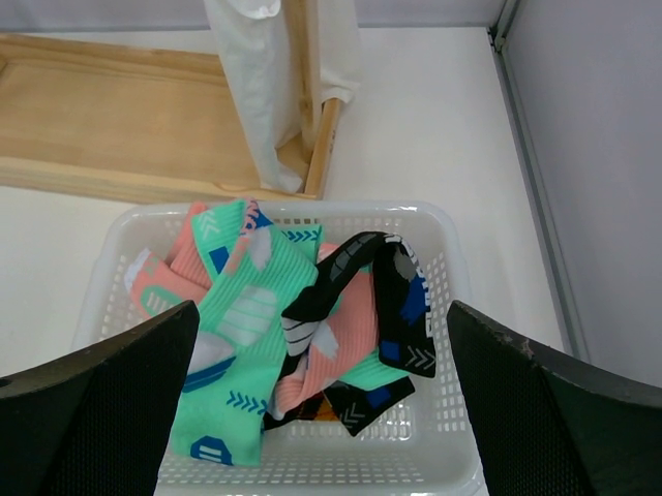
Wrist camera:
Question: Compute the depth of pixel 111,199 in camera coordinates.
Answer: 0.537 m

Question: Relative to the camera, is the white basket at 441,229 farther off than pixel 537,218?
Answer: No

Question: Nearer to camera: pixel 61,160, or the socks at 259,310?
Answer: The socks at 259,310

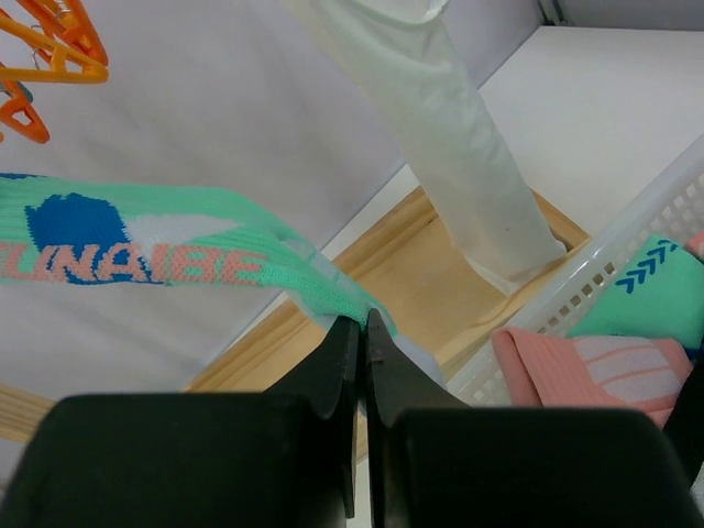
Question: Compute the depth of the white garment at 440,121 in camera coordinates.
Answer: 0.234 m

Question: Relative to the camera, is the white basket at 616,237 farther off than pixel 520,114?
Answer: No

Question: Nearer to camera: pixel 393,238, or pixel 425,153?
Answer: Pixel 425,153

